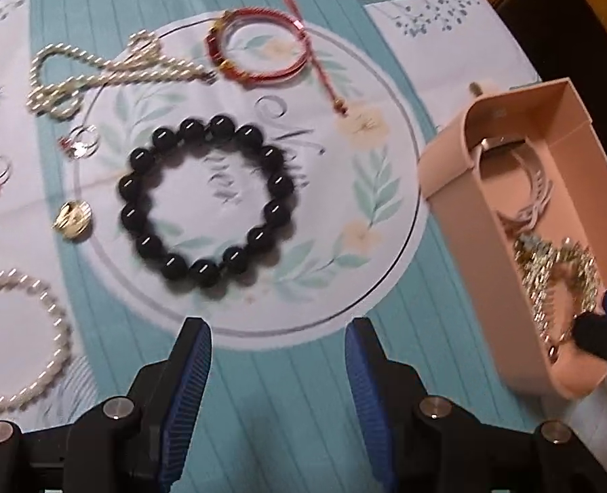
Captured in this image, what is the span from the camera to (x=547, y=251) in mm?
224

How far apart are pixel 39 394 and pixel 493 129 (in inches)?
12.11

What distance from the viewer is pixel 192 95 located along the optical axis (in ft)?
0.723

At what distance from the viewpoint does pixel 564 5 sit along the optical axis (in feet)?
2.057

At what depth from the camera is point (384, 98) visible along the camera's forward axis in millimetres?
249

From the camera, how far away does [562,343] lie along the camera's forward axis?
0.237 m

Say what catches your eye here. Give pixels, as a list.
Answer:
- pearl bracelet [9,338]
- black bead bracelet [209,199]

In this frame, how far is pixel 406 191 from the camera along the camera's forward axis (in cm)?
23.6

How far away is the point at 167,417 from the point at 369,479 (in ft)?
0.521

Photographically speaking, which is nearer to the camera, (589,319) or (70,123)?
(589,319)

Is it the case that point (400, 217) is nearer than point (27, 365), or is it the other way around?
point (27, 365)

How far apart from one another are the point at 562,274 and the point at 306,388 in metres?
0.187

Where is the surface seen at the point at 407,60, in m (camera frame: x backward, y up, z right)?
(-0.262, 0.127, 0.074)

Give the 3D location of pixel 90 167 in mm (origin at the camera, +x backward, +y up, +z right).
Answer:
(-198, 41, -113)

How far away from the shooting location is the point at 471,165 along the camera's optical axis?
0.190 m

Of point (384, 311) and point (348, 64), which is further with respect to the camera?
point (348, 64)

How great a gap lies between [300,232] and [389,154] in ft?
0.243

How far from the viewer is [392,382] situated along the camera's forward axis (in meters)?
0.093
